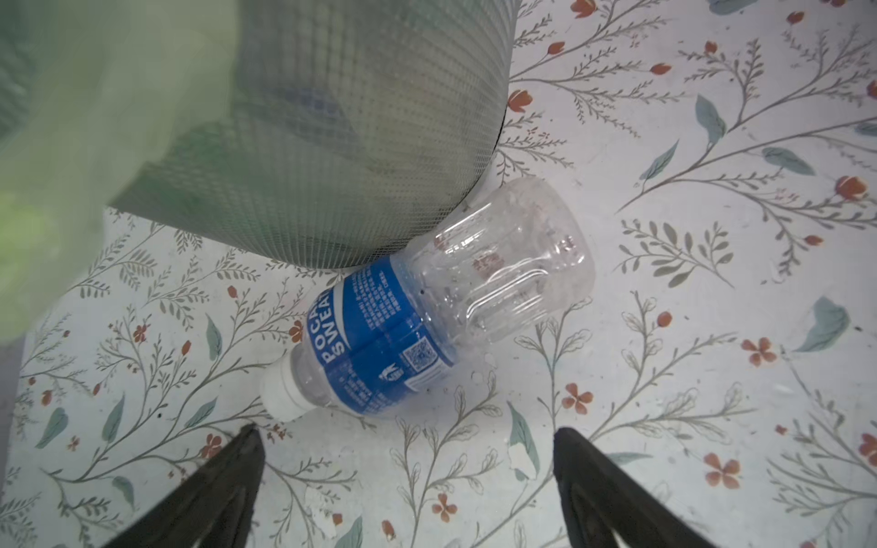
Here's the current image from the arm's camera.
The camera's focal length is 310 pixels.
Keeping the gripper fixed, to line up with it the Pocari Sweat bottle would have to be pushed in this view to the left.
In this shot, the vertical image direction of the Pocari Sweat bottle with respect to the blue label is up.
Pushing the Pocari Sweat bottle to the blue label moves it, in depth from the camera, closer
